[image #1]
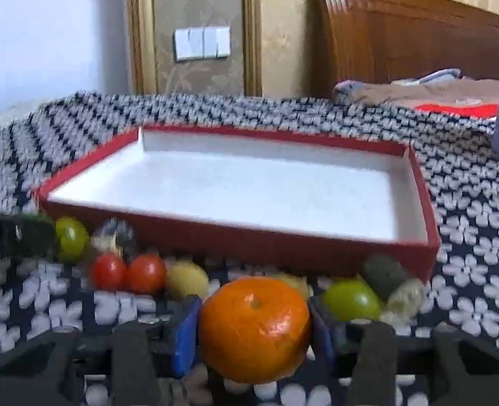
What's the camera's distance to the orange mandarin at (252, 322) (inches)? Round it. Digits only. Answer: 5
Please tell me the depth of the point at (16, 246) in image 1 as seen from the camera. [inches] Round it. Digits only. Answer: 7
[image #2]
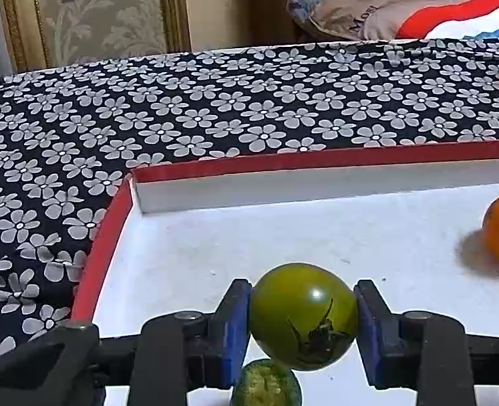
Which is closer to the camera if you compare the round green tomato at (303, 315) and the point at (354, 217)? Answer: round green tomato at (303, 315)
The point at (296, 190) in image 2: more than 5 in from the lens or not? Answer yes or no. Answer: yes
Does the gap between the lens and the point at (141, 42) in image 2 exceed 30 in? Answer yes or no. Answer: yes
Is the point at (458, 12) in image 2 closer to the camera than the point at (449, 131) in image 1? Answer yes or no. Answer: no
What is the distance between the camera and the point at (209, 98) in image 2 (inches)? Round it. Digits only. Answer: 20
